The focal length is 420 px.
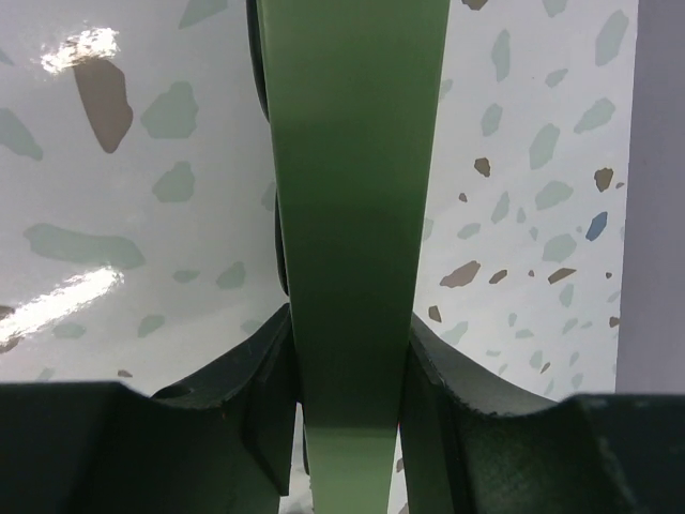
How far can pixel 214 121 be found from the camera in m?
0.126

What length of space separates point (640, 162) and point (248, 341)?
21.0 cm

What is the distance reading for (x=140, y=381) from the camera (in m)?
0.159

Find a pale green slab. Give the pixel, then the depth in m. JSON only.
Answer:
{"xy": [353, 193], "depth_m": 0.081}

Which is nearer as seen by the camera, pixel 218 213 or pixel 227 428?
pixel 227 428

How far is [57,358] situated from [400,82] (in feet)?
0.477

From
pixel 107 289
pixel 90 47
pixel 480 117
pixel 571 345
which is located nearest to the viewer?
pixel 90 47

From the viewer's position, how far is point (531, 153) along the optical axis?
0.177 m

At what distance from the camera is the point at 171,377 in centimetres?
16.3

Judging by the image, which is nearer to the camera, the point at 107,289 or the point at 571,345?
the point at 107,289

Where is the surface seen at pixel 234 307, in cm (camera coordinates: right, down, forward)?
(-4.4, 1.7, 15.9)

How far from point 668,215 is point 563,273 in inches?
2.73

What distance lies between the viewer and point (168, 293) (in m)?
0.147

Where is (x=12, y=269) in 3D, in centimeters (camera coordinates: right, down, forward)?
(-10.2, 0.2, 12.5)

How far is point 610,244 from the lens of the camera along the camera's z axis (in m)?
0.227

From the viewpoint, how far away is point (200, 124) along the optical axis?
0.412 ft

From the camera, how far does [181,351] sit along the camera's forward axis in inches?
6.28

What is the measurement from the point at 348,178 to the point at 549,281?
179 millimetres
